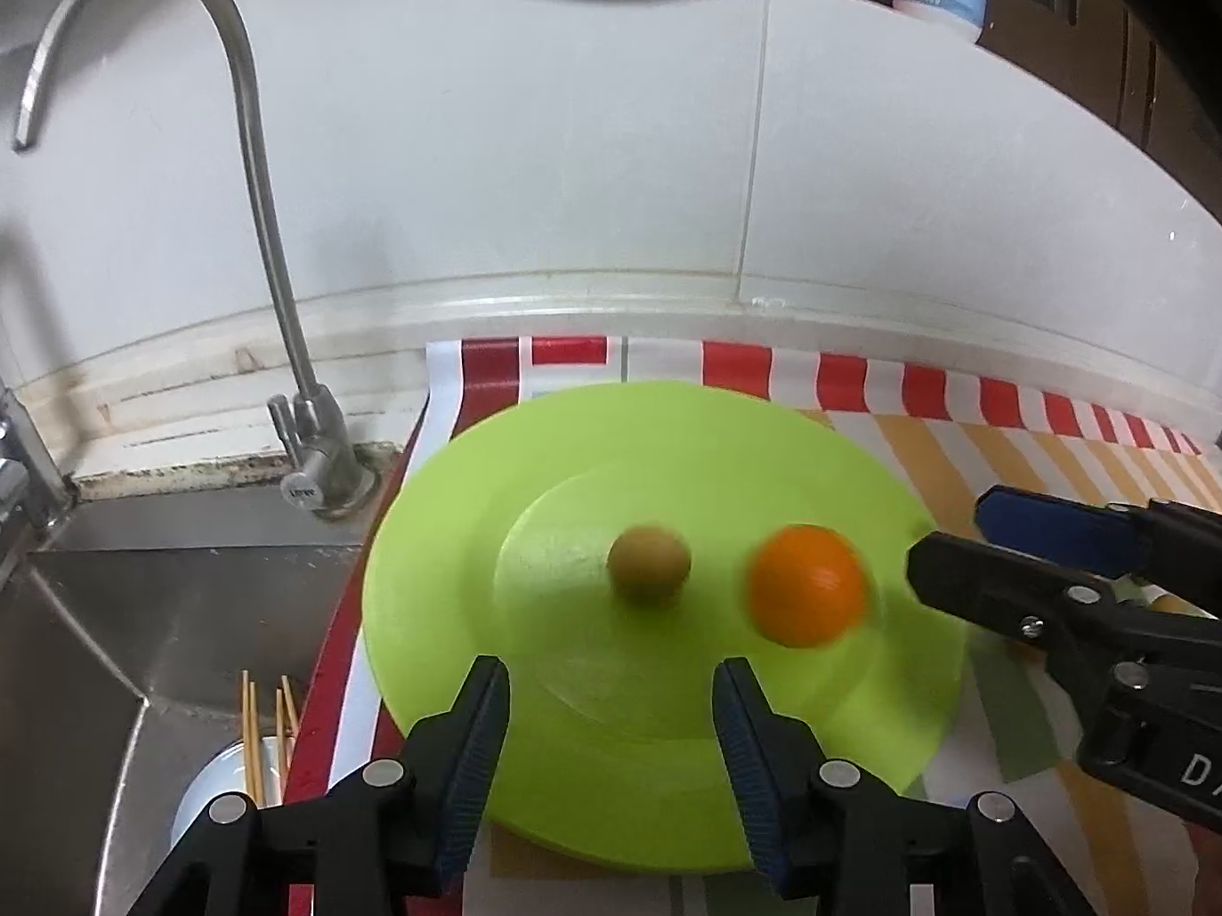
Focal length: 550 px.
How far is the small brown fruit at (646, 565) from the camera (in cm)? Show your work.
Real span ≈ 2.9 cm
Endpoints: (627, 600), (668, 529)
Span in pixels = √((668 − 627)² + (600 − 529)²) = 82 px
Distance = focal length × real span ÷ span in pixels = 550 × 2.9 ÷ 82 = 19.5 cm
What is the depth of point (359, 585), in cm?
20.1
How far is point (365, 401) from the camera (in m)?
0.296
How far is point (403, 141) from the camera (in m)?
0.217
